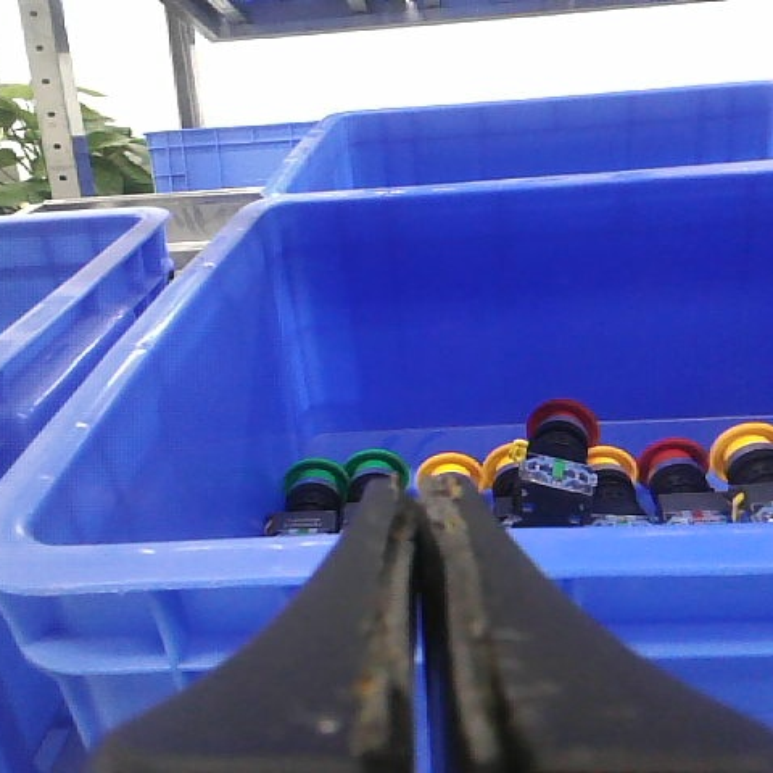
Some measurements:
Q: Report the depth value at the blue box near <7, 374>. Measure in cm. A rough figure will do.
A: 29 centimetres
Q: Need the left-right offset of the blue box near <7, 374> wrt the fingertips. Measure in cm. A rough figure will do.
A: 14 centimetres left
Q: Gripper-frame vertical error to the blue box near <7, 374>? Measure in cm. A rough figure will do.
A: 4 centimetres down
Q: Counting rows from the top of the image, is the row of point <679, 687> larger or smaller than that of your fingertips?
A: larger
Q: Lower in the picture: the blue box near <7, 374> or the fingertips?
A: the fingertips
